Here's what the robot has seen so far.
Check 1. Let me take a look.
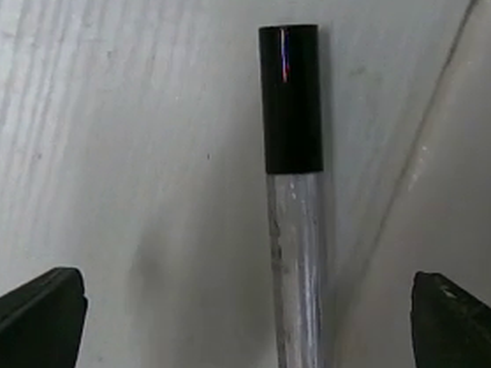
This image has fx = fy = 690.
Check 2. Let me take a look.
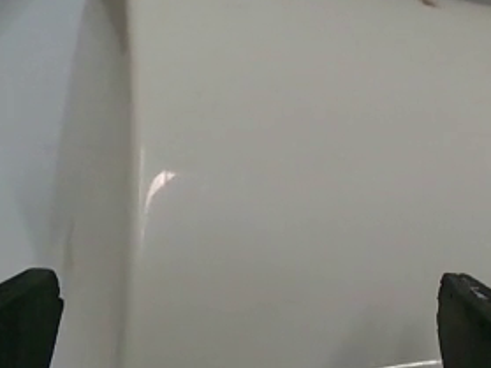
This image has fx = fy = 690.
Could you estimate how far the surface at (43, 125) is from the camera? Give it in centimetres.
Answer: 45.8 centimeters.
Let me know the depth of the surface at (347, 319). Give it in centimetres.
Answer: 16.8 centimeters.
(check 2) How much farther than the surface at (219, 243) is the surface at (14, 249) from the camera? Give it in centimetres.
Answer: 24.0 centimeters.
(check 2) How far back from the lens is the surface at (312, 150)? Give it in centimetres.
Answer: 17.7 centimeters.
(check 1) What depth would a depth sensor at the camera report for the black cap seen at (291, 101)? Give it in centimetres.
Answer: 15.7 centimeters.
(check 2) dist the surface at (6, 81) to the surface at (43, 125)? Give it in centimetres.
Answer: 4.2 centimeters.
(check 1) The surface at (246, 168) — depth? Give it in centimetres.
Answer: 17.1 centimeters.
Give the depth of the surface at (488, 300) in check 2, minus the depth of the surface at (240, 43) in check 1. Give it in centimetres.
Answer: -4.4 centimeters.
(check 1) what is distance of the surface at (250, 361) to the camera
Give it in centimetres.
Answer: 18.0 centimeters.
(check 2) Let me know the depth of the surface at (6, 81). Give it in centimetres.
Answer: 46.8 centimeters.
